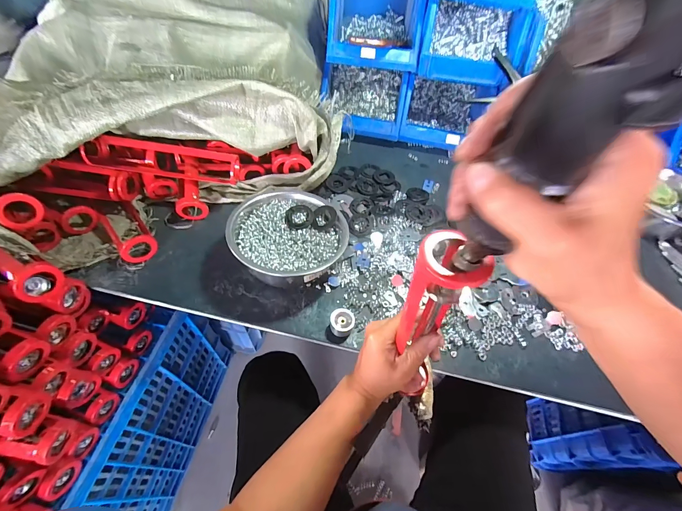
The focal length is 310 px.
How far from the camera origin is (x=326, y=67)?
72.3 cm

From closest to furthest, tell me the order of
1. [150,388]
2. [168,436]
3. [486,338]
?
1. [486,338]
2. [150,388]
3. [168,436]

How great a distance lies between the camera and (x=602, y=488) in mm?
706

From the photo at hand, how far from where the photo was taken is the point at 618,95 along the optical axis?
0.350 ft

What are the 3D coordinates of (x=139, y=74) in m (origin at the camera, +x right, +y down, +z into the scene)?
(-0.354, -0.317, 0.550)

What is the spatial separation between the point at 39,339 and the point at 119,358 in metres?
0.16

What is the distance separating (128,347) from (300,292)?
1.148ft

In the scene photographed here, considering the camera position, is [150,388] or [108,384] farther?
[150,388]

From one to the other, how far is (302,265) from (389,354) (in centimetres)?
20.9

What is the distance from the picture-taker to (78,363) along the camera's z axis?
0.49 m

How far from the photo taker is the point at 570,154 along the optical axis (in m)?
0.14

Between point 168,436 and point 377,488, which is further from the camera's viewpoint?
point 377,488

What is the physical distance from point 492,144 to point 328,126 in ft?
1.57

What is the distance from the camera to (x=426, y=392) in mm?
404

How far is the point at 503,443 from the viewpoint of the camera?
505 millimetres

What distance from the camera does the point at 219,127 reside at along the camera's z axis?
543mm

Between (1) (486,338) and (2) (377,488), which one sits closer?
(1) (486,338)

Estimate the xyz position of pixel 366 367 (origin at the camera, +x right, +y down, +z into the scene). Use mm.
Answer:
(28, 125, 347)

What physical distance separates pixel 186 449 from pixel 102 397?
380 mm

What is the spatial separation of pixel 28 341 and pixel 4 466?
19.0 centimetres

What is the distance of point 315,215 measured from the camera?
1.782 feet

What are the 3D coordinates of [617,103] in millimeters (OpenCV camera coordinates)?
(95, -53, 108)

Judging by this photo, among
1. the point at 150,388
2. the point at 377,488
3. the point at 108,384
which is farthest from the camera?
the point at 377,488
